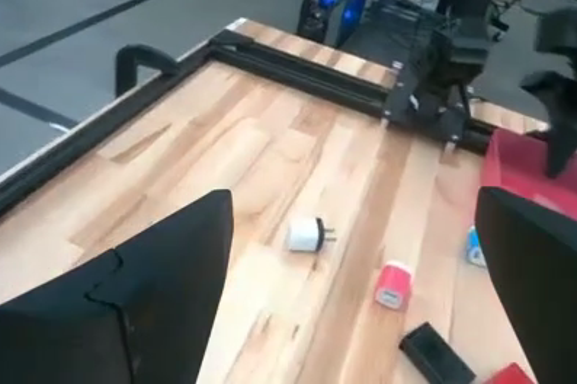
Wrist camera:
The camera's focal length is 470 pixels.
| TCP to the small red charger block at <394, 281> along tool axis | 288 millimetres. |
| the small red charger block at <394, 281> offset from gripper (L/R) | 64 millimetres right. |
